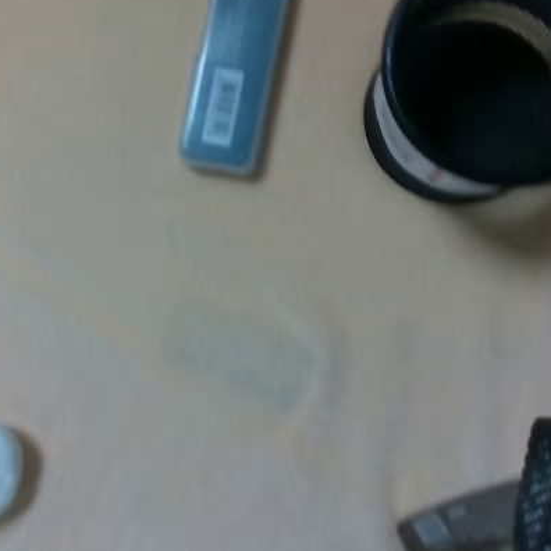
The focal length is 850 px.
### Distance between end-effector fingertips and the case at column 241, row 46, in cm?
27.8 centimeters, roughly.

